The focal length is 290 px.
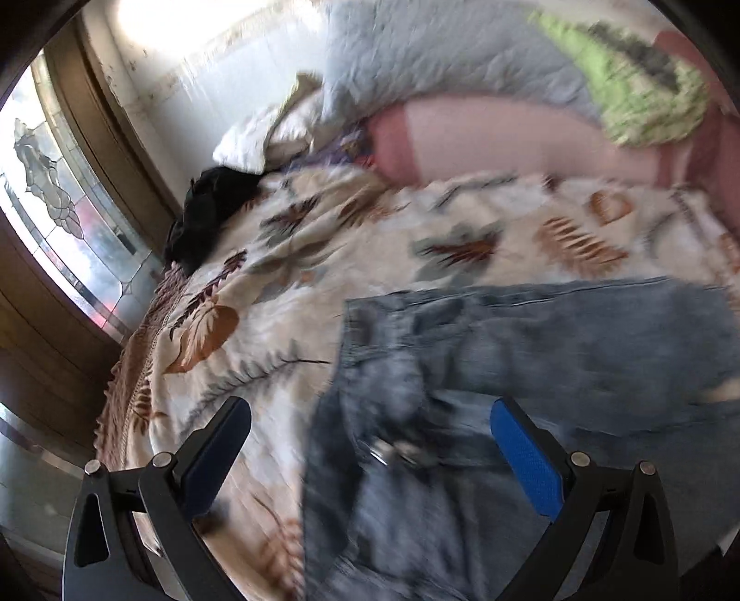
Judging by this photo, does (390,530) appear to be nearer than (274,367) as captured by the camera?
Yes

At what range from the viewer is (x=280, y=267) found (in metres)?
0.431

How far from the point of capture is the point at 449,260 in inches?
14.34

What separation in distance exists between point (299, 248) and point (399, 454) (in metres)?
0.350

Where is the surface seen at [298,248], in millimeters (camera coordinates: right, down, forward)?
(-116, -113, 443)

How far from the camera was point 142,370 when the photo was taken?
1.254 ft

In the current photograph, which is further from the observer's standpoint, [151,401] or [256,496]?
[151,401]

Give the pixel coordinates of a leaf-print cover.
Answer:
[324, 259]

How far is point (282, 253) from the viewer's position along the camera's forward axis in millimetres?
434

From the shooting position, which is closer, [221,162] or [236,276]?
[236,276]

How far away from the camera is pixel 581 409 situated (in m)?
0.182

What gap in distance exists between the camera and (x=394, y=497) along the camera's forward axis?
19.0 cm

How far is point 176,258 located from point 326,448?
0.552 meters

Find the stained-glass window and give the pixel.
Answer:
[51, 185]

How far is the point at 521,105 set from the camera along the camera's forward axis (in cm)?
38.4

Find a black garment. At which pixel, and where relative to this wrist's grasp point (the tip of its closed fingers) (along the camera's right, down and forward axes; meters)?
(208,213), offset (-0.369, -0.275, 0.417)

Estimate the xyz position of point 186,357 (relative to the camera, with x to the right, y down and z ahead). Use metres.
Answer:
(-0.285, 0.061, 0.373)

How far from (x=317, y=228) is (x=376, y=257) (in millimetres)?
130

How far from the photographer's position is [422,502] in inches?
7.01

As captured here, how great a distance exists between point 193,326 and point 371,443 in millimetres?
331
